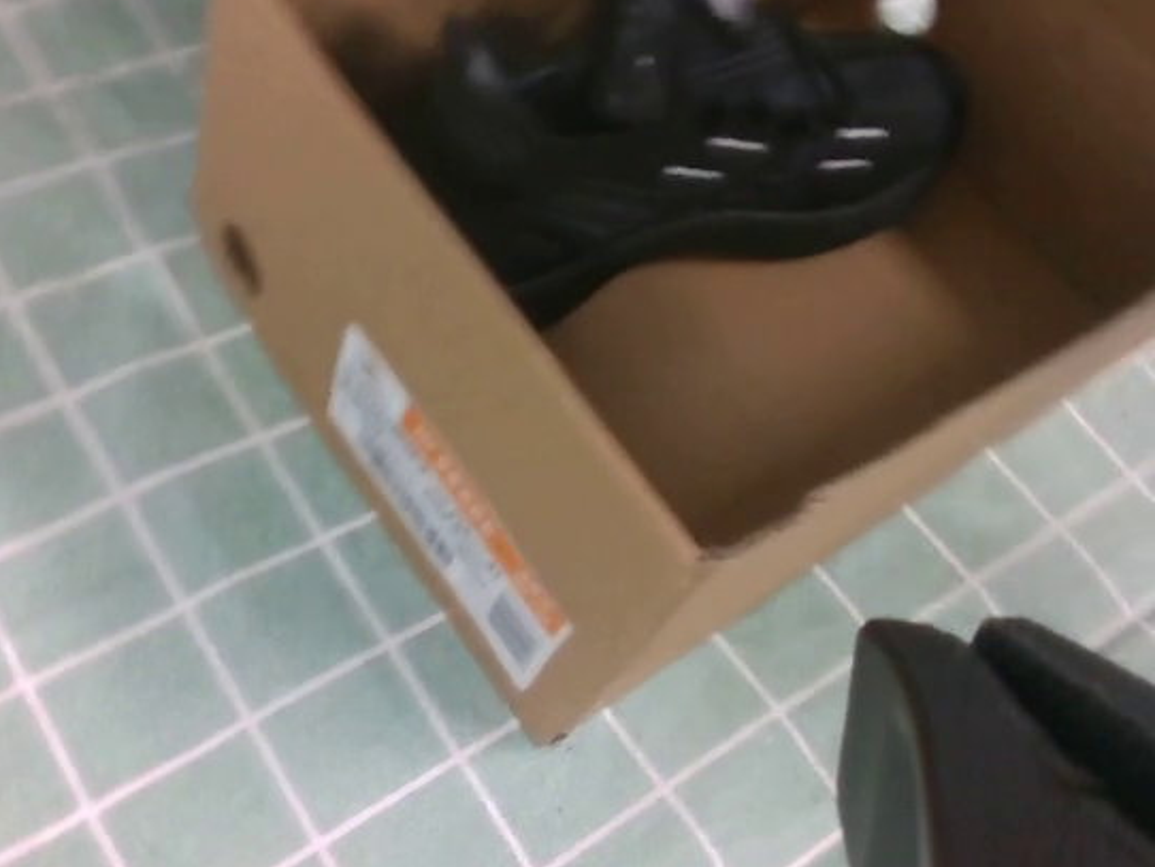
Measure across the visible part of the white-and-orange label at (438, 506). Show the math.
Real span: about 10.4 cm
Endpoints: (336, 359), (546, 660)
Span in the image = sqrt((546 - 336)^2 + (660 - 359)^2) = 367 px
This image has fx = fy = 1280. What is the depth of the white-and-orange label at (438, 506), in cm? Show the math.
Distance from the camera = focal length * real span / span in the image = 1280 * 10.4 / 367 = 36.3 cm
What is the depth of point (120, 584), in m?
0.37
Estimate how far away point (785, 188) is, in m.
0.44
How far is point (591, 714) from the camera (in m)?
0.35
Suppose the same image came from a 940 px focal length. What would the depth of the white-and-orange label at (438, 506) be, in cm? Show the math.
Distance from the camera = focal length * real span / span in the image = 940 * 10.4 / 367 = 26.6 cm
